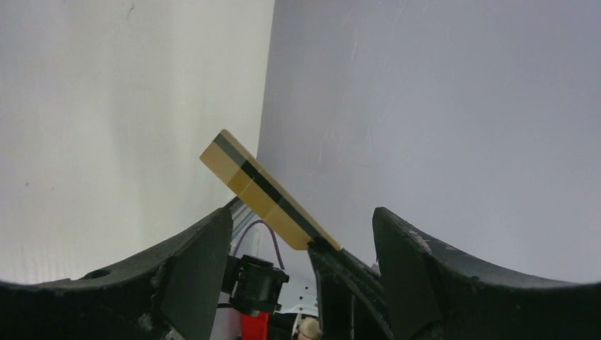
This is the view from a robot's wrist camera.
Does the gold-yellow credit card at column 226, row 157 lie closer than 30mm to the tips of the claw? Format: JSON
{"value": false}
